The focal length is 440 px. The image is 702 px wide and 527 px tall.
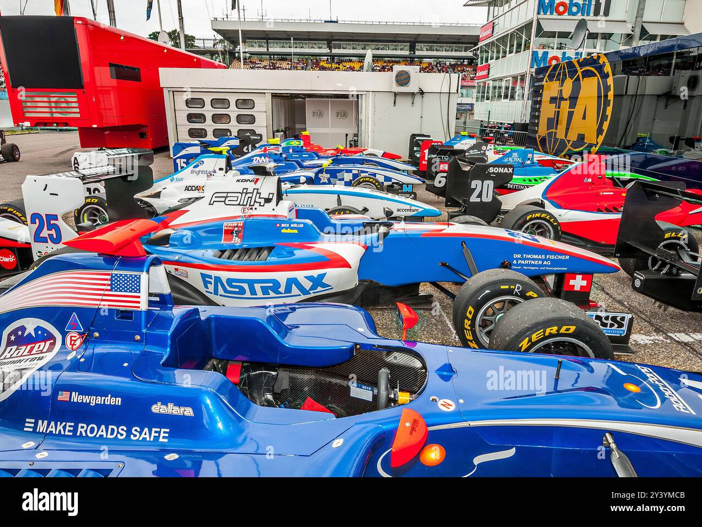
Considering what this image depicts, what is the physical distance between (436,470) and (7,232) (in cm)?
628

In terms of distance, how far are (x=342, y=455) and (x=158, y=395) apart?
3.05ft

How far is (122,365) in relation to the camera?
231 centimetres

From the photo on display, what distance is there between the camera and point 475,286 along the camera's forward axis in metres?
3.58

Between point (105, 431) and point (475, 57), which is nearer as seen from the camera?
point (105, 431)

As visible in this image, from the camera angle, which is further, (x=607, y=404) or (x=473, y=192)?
(x=473, y=192)

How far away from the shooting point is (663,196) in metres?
4.73

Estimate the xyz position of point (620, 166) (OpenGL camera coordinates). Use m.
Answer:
(7.81, 2.80, -12.70)

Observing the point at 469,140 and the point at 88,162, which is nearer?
the point at 88,162

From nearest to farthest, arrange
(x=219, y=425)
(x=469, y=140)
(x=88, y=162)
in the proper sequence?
(x=219, y=425) < (x=88, y=162) < (x=469, y=140)

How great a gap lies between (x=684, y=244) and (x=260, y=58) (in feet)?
197

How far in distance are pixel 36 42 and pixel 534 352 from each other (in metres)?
19.0

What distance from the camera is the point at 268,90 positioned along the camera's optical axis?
18521 millimetres

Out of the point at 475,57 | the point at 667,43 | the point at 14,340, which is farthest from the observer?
the point at 475,57

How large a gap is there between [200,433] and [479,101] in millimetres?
39074

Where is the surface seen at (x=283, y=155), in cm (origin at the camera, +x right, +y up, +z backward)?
(-189, 305, -1240)

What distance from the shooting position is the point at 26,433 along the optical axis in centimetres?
214

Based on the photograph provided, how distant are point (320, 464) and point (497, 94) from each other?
34.7 m

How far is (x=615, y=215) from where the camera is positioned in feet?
23.2

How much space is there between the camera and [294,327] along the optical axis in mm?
3010

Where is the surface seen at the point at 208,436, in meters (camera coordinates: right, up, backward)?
(-0.66, -0.80, -2.05)

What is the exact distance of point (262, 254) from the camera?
473cm

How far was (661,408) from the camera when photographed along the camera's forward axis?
2.11 metres
